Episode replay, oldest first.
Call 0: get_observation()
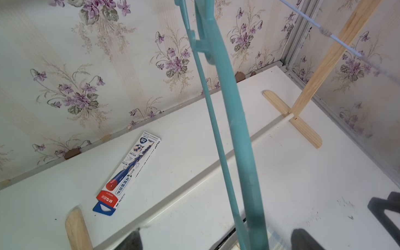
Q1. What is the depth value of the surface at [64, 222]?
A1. Approx. 16.3 inches.

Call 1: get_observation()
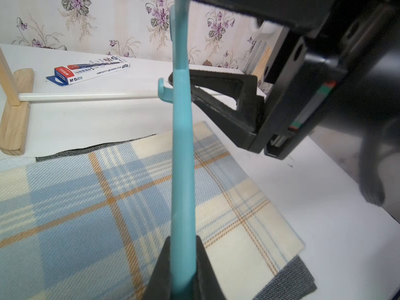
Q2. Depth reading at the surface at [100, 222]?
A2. Approx. 7.3 inches.

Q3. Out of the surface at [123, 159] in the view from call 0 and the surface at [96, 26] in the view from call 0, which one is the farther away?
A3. The surface at [123, 159] in the view from call 0.

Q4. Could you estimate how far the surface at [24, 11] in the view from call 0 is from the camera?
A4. Approx. 12.2 inches.

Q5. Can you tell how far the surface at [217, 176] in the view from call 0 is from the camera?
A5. Approx. 17.9 inches.

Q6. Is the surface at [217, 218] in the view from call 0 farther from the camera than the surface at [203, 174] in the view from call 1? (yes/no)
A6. Yes.

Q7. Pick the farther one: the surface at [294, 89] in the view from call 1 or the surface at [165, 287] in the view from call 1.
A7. The surface at [294, 89] in the view from call 1.

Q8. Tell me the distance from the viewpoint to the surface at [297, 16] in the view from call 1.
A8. Approx. 2.7 inches.

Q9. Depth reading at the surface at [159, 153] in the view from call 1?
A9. Approx. 10.8 inches.

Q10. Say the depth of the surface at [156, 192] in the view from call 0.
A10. Approx. 17.3 inches.

